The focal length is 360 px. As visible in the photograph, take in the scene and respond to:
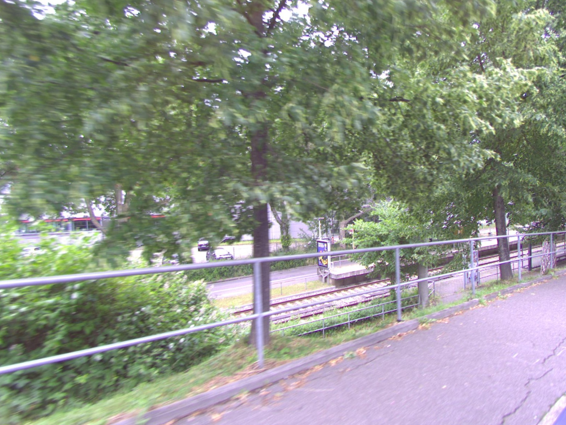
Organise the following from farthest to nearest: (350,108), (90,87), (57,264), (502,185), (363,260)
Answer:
(363,260)
(502,185)
(57,264)
(90,87)
(350,108)

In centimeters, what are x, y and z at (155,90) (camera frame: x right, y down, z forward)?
(-94, -86, 272)

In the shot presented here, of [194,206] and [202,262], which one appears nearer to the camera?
[194,206]

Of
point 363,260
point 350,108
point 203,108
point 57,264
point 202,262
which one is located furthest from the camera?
point 202,262

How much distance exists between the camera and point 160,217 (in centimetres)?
337

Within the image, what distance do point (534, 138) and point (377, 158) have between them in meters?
5.99

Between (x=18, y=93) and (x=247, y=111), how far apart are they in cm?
162

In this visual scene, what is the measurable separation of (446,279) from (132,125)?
29.6 m

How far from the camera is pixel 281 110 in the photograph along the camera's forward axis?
2656mm

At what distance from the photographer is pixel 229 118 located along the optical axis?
7.87 ft

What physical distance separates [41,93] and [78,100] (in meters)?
0.25

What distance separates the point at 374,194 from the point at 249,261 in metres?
29.3

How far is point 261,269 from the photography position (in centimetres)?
3393

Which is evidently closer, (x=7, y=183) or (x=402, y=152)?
(x=7, y=183)

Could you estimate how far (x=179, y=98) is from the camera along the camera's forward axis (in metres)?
2.89

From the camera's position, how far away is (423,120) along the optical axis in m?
3.88

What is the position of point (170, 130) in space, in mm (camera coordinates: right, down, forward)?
(-1084, -765, 3577)

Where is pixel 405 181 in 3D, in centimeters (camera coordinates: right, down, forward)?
(155, -37, 447)

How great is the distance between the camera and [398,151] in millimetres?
4768

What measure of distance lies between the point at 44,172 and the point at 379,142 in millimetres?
3796

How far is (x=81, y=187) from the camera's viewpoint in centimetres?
266

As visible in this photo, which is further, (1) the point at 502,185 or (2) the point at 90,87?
(1) the point at 502,185

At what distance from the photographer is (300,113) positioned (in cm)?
257
